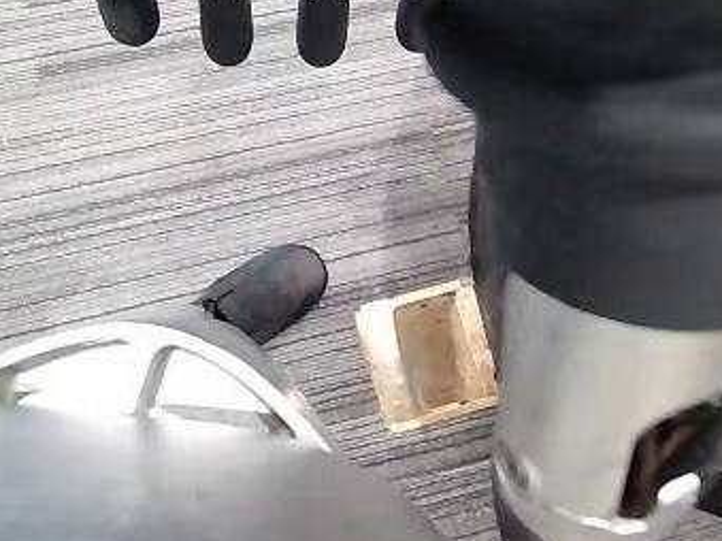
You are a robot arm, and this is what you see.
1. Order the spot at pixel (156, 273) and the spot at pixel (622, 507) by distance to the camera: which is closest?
The spot at pixel (622, 507)
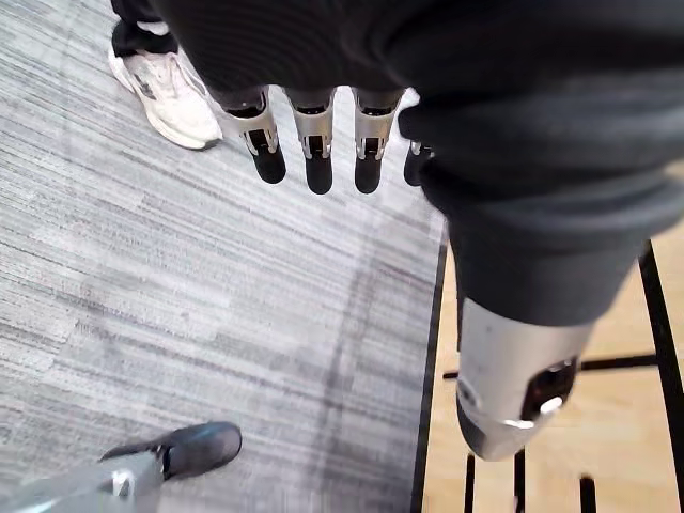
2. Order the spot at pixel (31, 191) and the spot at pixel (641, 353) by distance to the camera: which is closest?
The spot at pixel (641, 353)
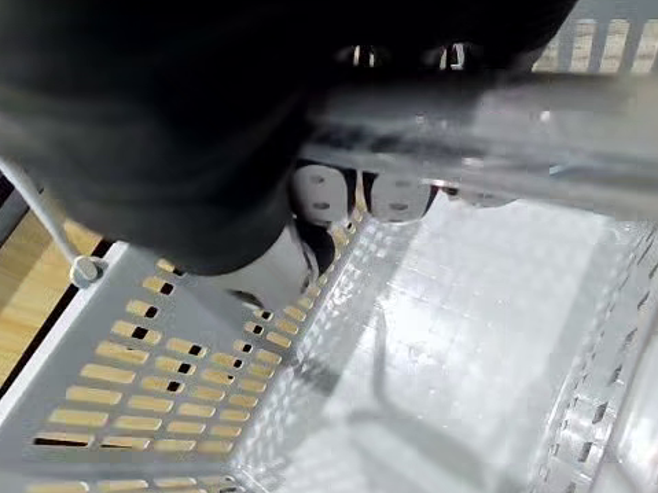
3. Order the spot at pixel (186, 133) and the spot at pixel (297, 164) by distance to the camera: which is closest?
The spot at pixel (186, 133)
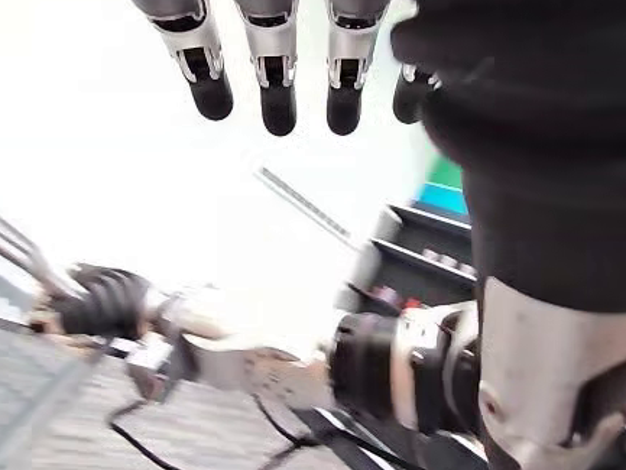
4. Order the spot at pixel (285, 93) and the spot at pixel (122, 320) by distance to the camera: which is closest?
The spot at pixel (285, 93)
